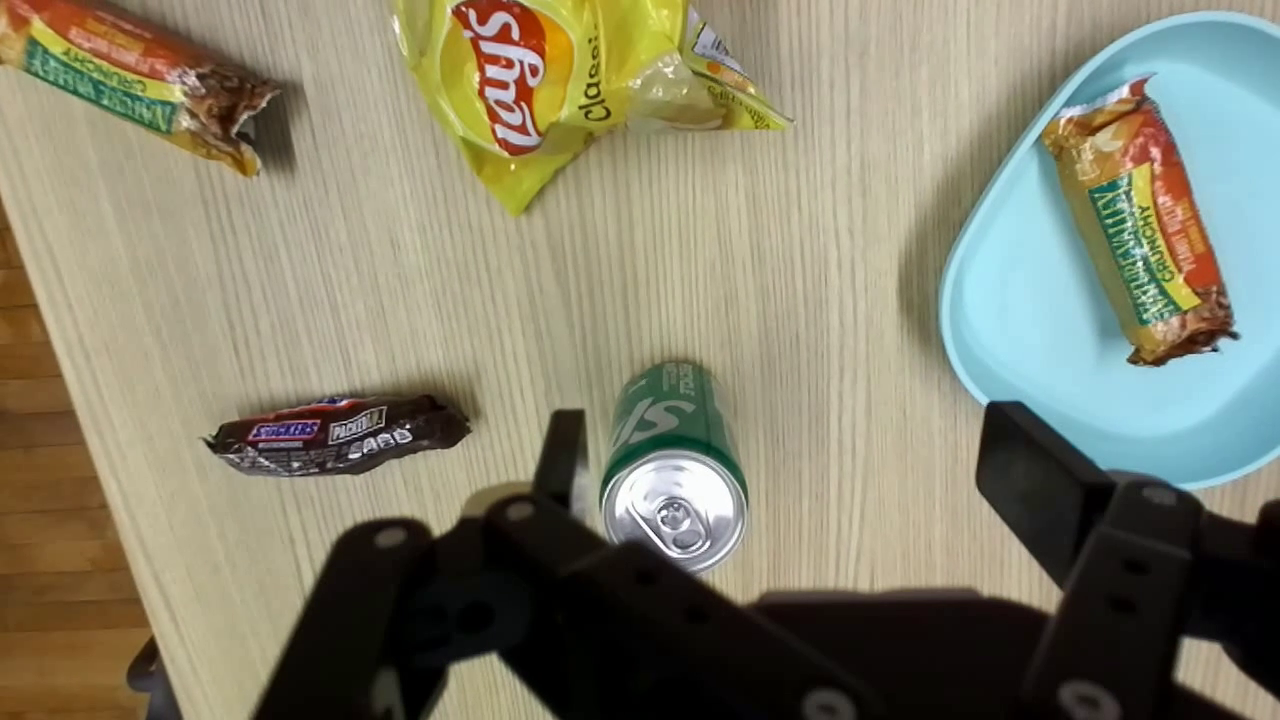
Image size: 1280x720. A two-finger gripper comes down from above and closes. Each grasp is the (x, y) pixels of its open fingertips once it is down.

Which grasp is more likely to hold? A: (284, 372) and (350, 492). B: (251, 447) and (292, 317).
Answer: A

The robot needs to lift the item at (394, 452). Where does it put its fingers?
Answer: [[363, 349], [363, 499]]

